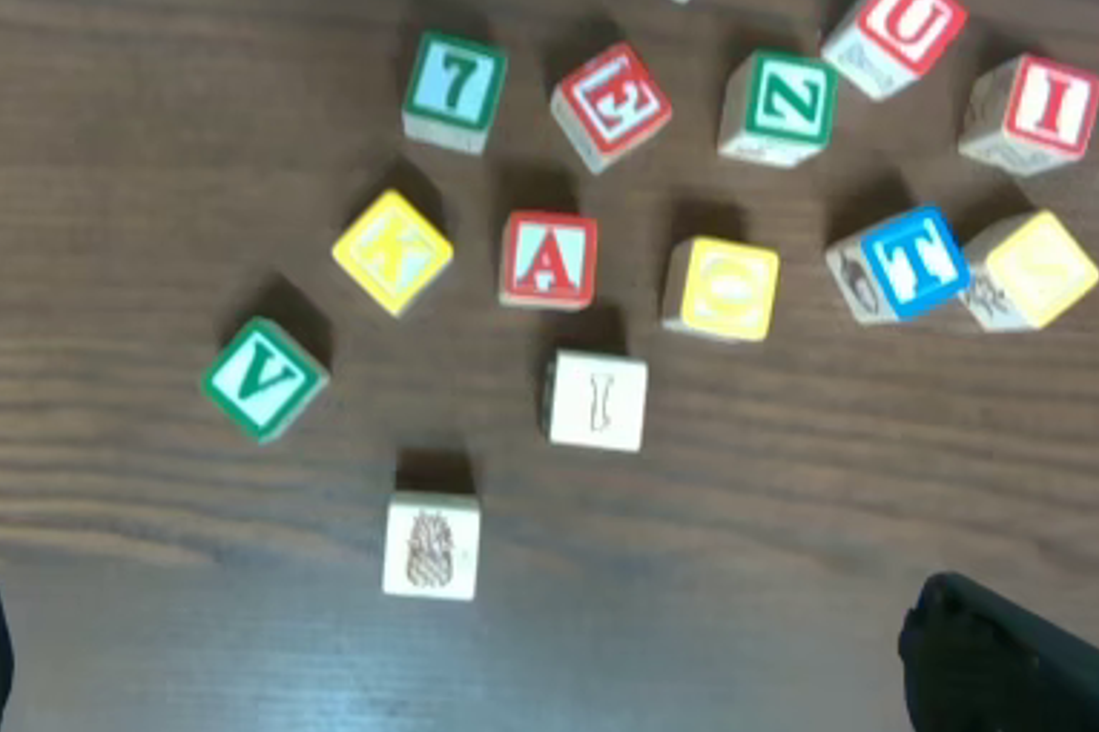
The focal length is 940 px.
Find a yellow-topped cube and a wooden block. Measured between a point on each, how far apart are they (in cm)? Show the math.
Yellow-topped cube: at (724, 274), depth ≈ 31.3 cm
Wooden block: at (394, 251), depth ≈ 31.1 cm
Offset in the image plane ≈ 11.1 cm
Depth offset = 31.3 − 31.1 = 0.2 cm
Distance = √(offset in the image plane² + depth offset²) = √(11.1² + 0.2²) = 11.1 cm
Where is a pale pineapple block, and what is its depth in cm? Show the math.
Pixel: (431, 523)
Edges: (428, 598), (435, 495)
Span in the image = √((435 − 428)² + (598 − 495)²) = 103 px
Real span ≈ 3.3 cm
Depth = focal length × real span / span in the image = 940 × 3.3 / 103 = 30.1 cm
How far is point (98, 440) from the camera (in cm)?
33.6
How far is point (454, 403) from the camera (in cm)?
33.9
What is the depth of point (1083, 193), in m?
0.348
